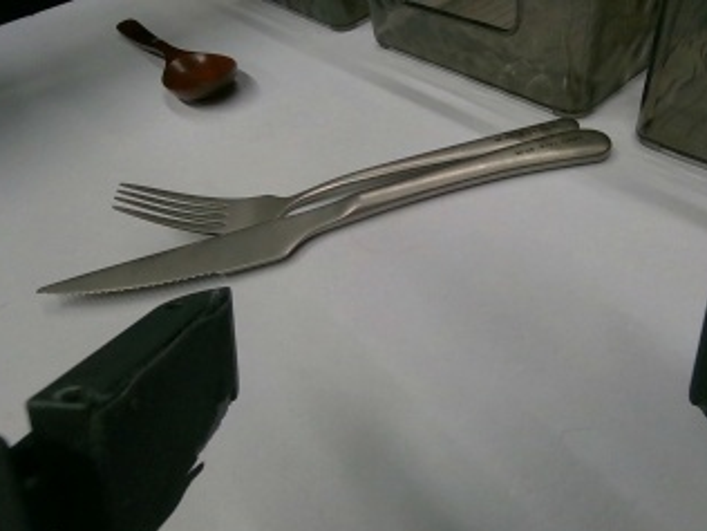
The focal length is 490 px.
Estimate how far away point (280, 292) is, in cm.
17.5
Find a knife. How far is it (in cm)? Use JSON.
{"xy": [260, 245], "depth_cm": 18.7}
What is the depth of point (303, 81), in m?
0.279
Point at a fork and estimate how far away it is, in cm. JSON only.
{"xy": [195, 213], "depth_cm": 20.5}
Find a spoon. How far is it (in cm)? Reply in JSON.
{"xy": [198, 72], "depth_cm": 27.2}
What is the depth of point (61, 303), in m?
0.189
